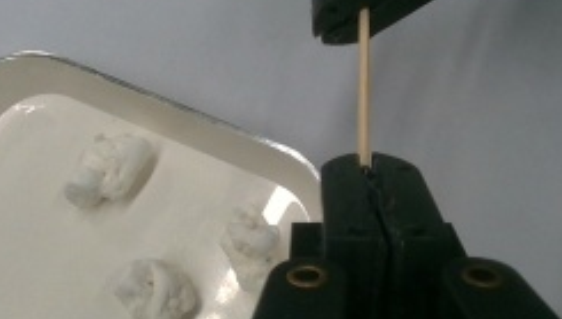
<question>what depth is the spot at pixel column 342, row 235 at
(Unit: centimeters) Roughly is fine.</question>
<answer>I'd say 8cm.</answer>
<question>what depth is the spot at pixel column 17, row 17 at
(Unit: centimeters) Roughly is fine.</question>
<answer>I'd say 22cm.</answer>
<question>what depth is the spot at pixel column 5, row 42 at
(Unit: centimeters) Roughly is fine.</question>
<answer>I'd say 22cm.</answer>
<question>what depth is the spot at pixel column 113, row 44 at
(Unit: centimeters) Roughly is fine.</question>
<answer>I'd say 21cm.</answer>
